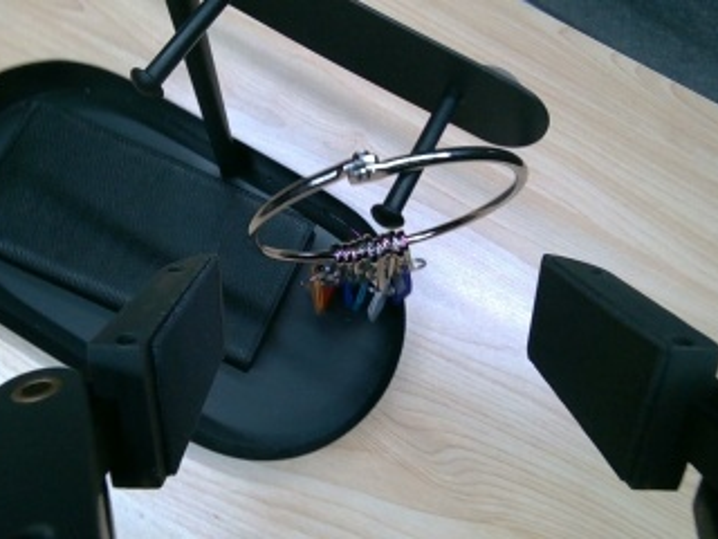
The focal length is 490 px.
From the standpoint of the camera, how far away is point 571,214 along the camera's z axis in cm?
33.1

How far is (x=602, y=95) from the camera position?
355 millimetres

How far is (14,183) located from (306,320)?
189 mm

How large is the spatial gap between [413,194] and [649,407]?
0.258 meters

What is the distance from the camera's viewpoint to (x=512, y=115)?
135 millimetres

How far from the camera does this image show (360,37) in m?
0.134

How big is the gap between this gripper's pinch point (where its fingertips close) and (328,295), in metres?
0.181

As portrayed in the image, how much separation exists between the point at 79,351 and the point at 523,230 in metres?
0.283

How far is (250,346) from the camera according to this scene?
0.270m

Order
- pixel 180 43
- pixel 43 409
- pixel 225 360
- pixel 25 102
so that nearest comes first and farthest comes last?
pixel 43 409, pixel 180 43, pixel 225 360, pixel 25 102

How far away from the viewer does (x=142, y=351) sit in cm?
6.6

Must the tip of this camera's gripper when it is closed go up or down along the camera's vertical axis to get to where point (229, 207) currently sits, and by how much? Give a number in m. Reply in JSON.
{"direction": "up", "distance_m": 0.045}

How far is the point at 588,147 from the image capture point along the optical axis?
1.129ft

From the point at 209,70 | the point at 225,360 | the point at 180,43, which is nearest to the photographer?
the point at 180,43

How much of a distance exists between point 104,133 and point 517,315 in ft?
0.932

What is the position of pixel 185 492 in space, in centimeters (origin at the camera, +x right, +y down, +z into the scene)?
(-9.7, 12.4, 26.6)

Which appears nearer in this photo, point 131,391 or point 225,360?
point 131,391

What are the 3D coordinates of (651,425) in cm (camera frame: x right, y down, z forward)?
(4.3, 2.3, 7.3)

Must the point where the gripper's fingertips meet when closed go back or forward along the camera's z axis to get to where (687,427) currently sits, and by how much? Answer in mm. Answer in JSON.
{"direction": "back", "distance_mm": 40}

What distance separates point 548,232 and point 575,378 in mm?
255

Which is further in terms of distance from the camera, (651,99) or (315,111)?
(651,99)

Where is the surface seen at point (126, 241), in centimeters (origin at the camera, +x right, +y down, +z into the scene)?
(-13.9, -1.7, 28.6)

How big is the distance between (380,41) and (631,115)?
29.5cm

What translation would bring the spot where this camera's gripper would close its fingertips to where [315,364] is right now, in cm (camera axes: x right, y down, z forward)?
(-3.0, 5.0, 17.4)

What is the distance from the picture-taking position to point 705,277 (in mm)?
333

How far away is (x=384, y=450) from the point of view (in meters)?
0.284

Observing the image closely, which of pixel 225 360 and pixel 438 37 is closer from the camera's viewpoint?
pixel 225 360
